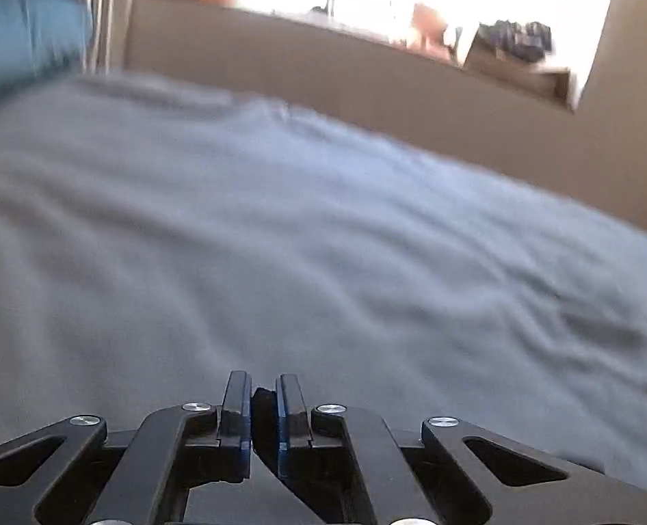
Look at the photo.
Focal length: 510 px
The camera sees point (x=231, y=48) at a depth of 1386 mm.
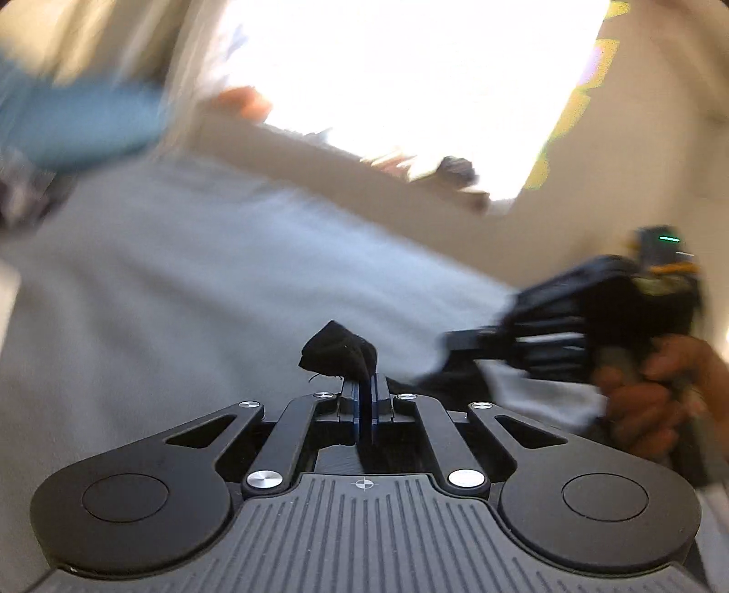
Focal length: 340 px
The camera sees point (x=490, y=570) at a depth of 37 mm.
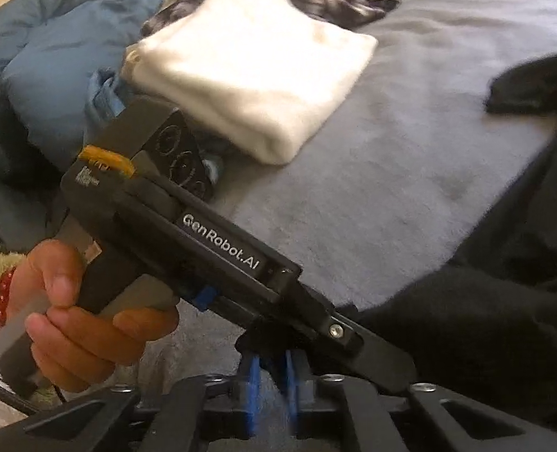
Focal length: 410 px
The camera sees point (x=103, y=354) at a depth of 187 mm.
